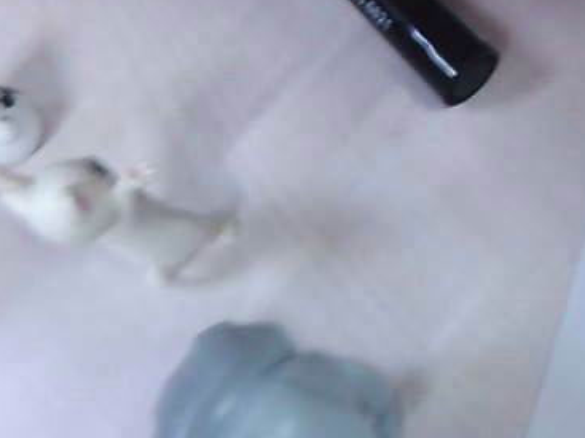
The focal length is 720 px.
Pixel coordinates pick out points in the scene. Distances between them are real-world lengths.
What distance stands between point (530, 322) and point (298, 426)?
7.3 cm

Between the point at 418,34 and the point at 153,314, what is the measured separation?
10.1cm

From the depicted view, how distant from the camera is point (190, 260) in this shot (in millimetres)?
198

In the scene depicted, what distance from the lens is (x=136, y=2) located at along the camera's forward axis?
22.7 centimetres

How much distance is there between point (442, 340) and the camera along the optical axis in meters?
0.171

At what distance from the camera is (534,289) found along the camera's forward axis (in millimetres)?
167

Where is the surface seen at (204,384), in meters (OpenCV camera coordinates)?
(-0.014, 0.027, 0.120)

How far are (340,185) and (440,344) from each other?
0.160ft

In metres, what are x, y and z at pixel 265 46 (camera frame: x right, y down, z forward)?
(-0.008, -0.049, 0.208)

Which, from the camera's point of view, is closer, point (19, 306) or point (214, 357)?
point (214, 357)

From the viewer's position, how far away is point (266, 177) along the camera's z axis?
0.648 feet

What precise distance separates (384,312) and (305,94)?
0.212 ft

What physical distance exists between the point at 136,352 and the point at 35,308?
3.5 cm

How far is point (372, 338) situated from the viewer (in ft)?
0.581

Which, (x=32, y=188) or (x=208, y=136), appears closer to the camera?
(x=32, y=188)

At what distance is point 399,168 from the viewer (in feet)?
0.608

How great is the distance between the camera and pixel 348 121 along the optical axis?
19.3 centimetres

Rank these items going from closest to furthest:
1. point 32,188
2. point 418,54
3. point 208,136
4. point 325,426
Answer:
point 325,426 → point 32,188 → point 418,54 → point 208,136

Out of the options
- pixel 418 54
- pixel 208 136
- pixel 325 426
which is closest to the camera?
pixel 325 426

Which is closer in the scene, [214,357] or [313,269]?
[214,357]

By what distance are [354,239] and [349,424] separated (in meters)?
0.069

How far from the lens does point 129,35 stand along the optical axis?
22.5cm

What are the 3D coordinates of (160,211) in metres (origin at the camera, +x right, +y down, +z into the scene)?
(-0.031, -0.002, 0.174)
